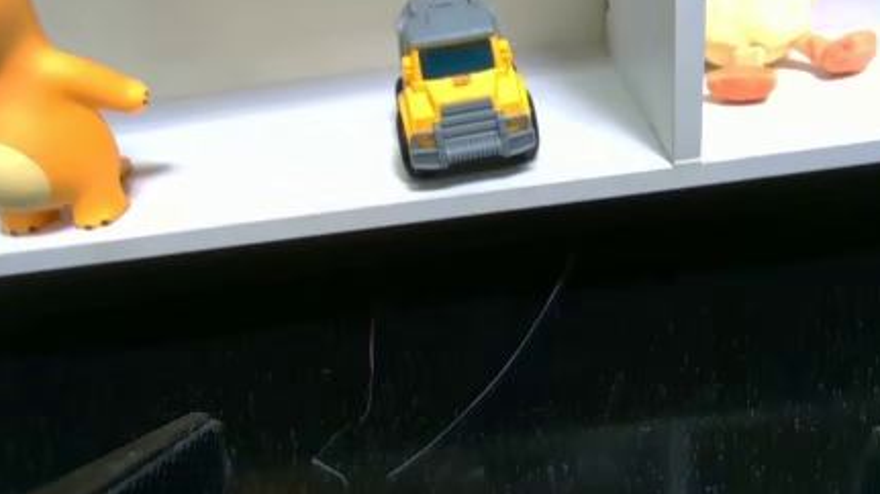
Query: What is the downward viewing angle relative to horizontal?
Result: approximately 33°
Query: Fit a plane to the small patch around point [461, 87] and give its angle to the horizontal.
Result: approximately 24°
